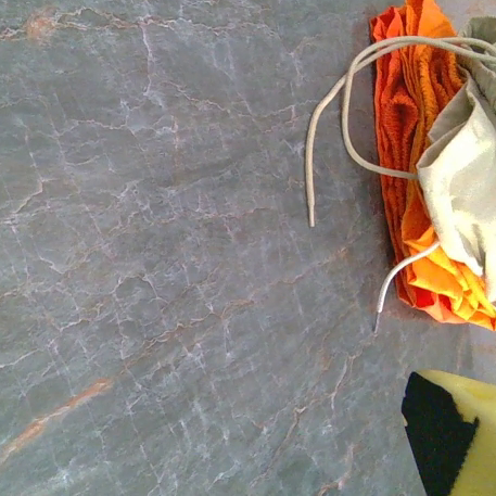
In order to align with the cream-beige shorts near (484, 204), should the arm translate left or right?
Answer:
right
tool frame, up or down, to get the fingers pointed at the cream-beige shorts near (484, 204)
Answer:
Down.
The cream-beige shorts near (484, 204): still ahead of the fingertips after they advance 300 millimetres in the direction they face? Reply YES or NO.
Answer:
NO.
